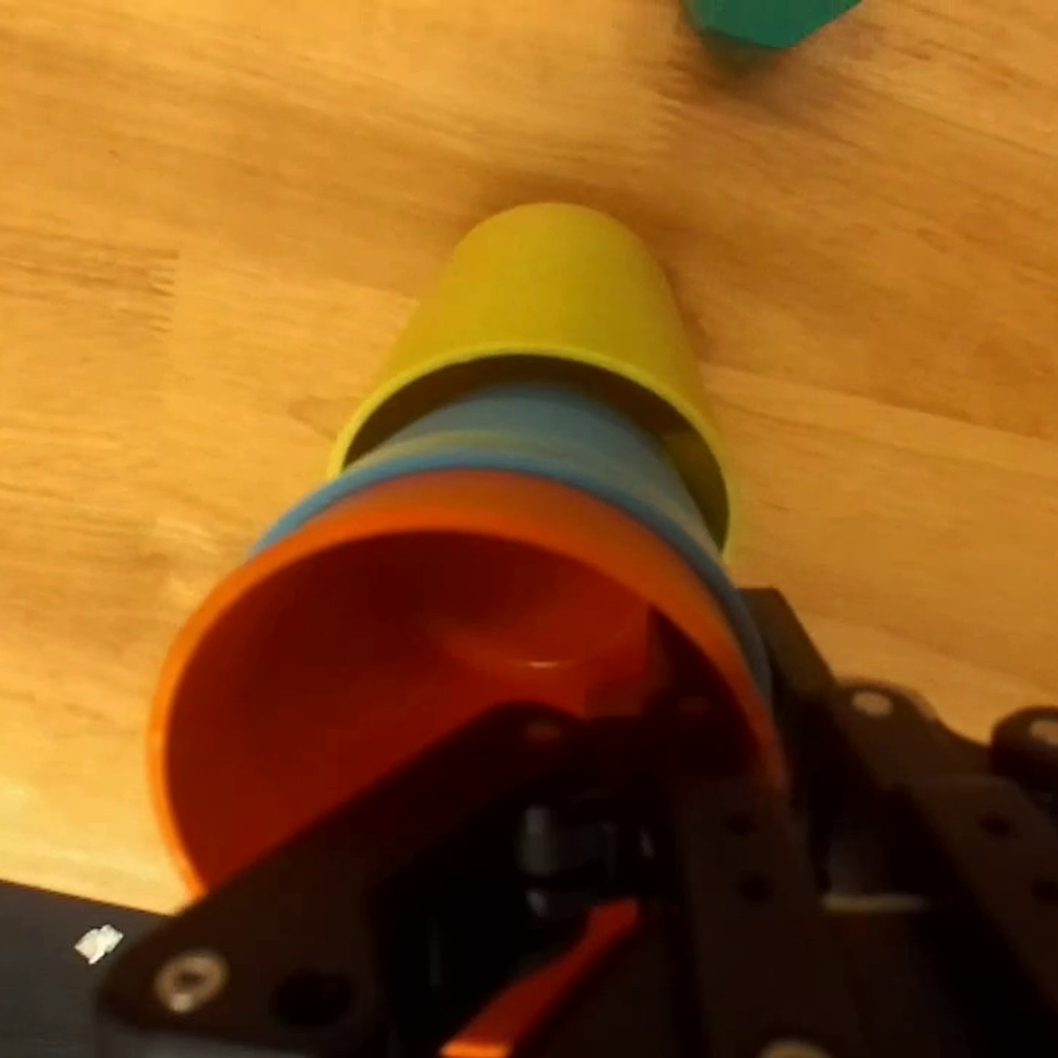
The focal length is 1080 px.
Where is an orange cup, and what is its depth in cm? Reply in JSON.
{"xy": [465, 597], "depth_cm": 20.0}
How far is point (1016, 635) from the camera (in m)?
0.302
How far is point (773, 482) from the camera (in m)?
0.288
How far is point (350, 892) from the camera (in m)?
0.094
